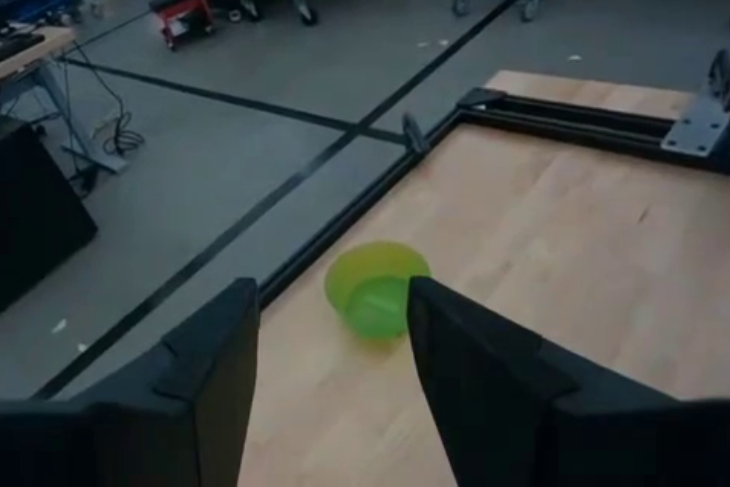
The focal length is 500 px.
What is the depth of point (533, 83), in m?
0.859
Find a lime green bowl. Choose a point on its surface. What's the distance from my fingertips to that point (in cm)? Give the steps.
Where the fingertips would meet: at (338, 302), depth ≈ 11.0 cm
Lime green bowl: at (369, 274), depth ≈ 61.1 cm
Forward = object depth − fingertip depth = 61.1 − 11.0 = 50.1 cm
Right of the fingertips ≈ 8.4 cm
Down from the fingertips ≈ 5.3 cm
Distance = √(forward² + right² + down²) = √(50.1² + 8.4² + 5.3²) = 51.1 cm
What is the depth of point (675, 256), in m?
0.536
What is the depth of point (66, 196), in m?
2.047
